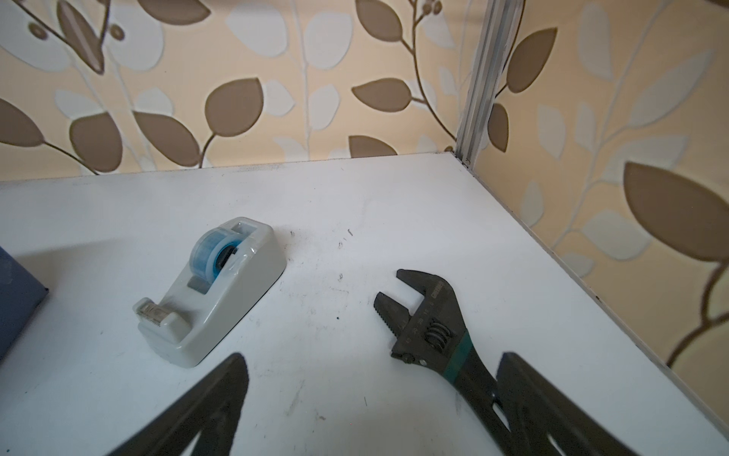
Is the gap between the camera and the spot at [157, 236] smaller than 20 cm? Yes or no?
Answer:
No.
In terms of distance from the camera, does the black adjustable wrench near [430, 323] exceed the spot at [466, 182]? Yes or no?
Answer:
No.
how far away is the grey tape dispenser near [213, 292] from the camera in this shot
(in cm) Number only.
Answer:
20.5
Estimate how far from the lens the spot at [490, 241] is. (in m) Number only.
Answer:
0.313
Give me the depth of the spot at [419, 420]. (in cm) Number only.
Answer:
17.6
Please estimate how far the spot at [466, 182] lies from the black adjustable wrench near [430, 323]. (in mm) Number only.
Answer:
272
